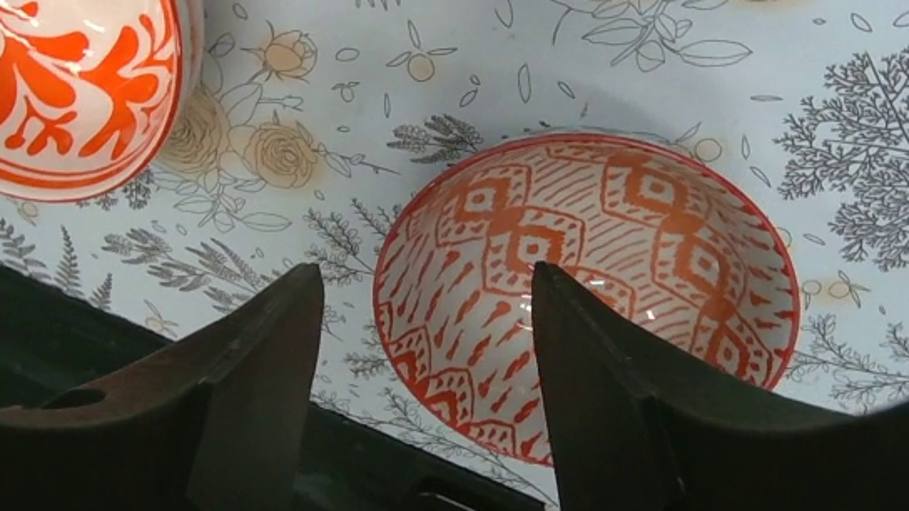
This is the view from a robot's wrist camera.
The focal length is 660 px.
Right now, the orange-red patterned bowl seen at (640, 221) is 9.9 centimetres from the gripper tips.
